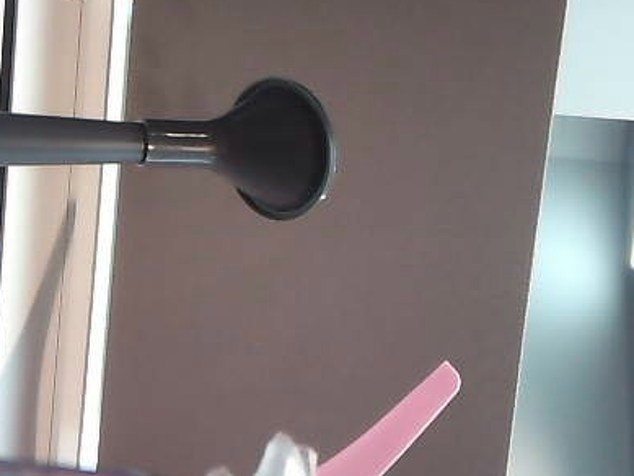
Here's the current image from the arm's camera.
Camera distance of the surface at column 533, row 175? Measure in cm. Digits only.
51.5

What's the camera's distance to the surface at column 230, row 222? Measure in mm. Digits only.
573

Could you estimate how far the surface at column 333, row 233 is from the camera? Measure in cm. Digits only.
55.4

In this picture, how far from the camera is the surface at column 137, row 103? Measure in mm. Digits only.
585

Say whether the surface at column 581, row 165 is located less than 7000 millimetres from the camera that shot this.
Yep.

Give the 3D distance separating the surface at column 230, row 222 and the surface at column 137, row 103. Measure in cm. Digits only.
12.2

